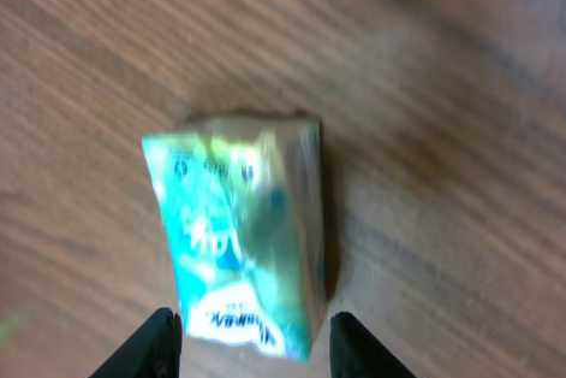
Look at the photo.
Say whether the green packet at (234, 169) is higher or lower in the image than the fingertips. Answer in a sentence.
The green packet at (234, 169) is higher in the image.

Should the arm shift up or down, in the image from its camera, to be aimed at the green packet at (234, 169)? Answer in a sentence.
As shown by the wrist cam, the gripper reaches the green packet at (234, 169) in aim by moving up.

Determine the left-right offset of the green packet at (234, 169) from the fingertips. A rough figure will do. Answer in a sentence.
Taken left-right from the claw, the green packet at (234, 169) is located 8mm left.

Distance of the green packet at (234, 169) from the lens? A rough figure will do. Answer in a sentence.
Relative to the camera, the green packet at (234, 169) sits at a depth of 103mm.

